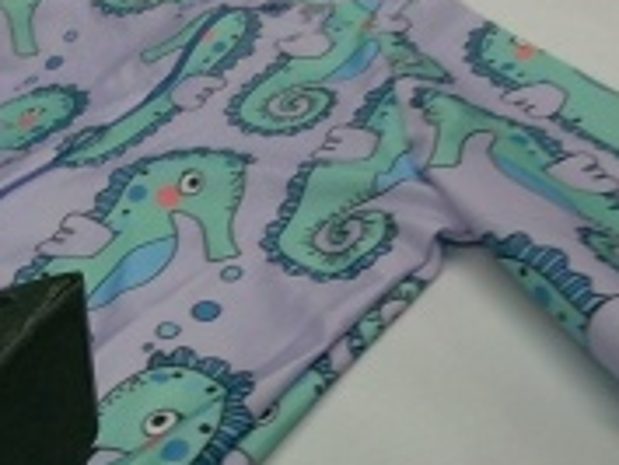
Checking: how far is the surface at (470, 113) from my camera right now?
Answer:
267 millimeters, roughly.
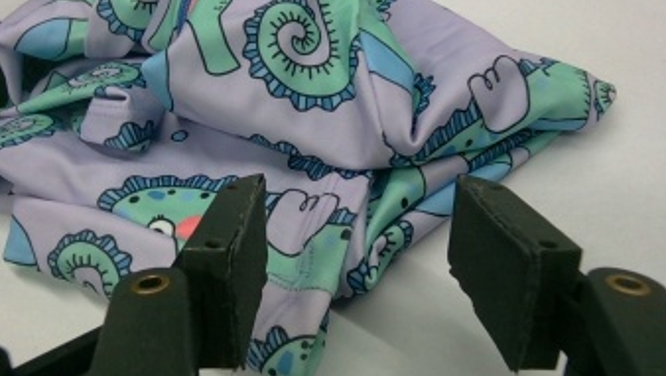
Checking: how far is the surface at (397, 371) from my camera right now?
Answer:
112 millimeters, roughly.
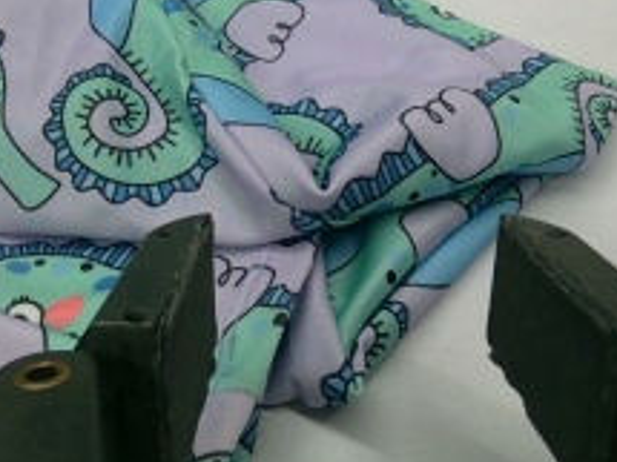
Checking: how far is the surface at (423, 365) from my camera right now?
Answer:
134 millimeters, roughly.
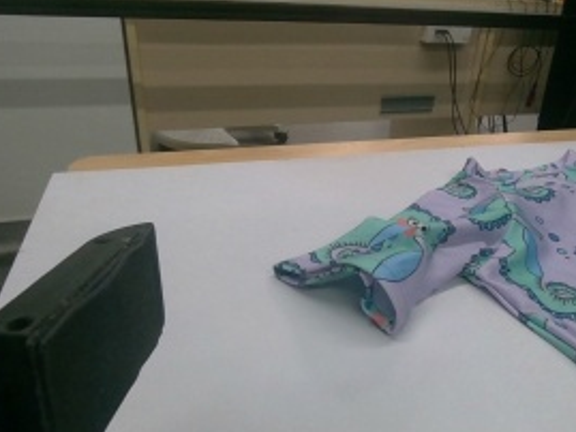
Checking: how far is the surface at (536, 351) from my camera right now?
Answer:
227 millimeters, roughly.
